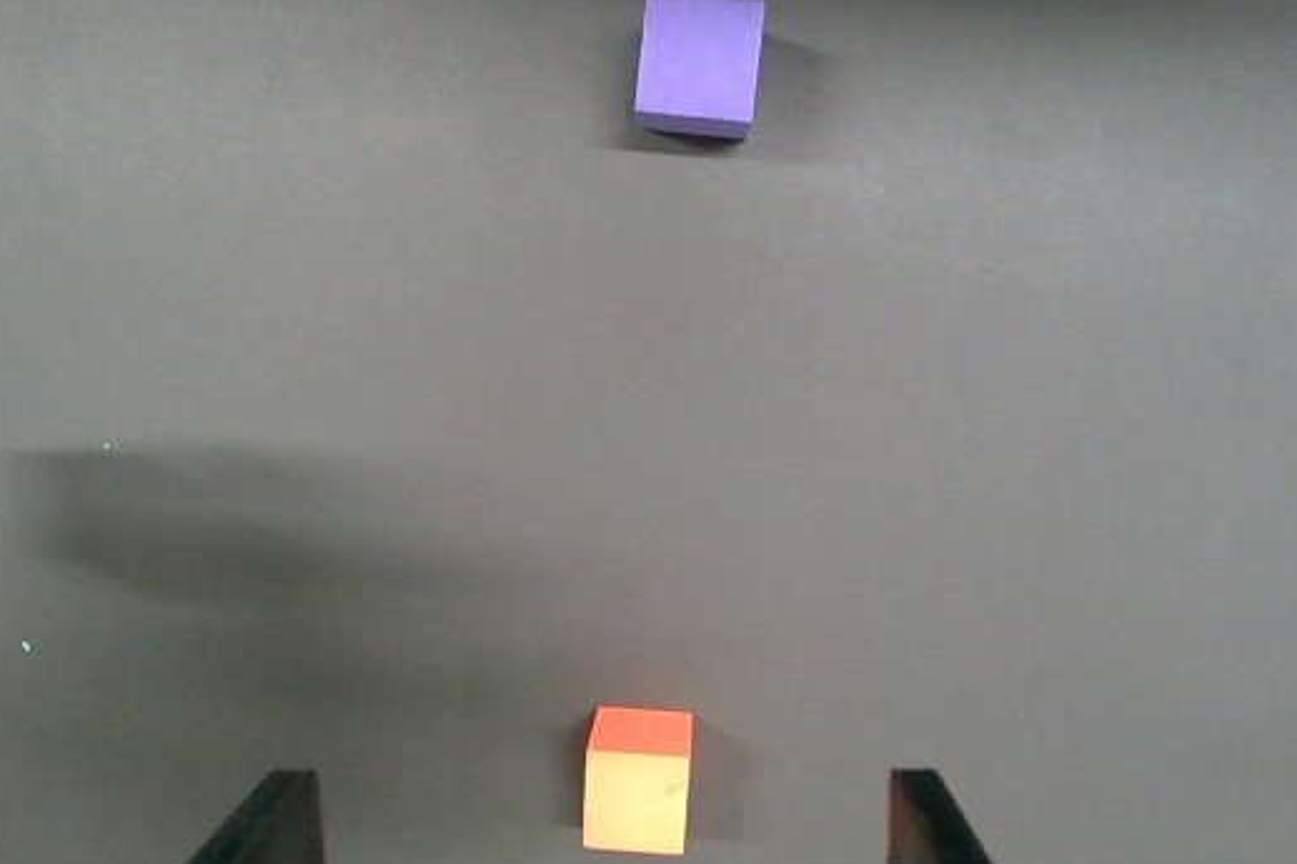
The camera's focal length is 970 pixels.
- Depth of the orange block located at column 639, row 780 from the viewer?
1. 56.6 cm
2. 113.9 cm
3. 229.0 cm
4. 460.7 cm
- 1.
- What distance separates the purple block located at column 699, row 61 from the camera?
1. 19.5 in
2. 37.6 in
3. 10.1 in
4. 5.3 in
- 1.
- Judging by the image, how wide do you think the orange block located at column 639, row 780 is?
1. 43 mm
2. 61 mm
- 2.
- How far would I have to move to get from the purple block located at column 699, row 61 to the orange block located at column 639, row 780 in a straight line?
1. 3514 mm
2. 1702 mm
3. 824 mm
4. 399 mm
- 4.
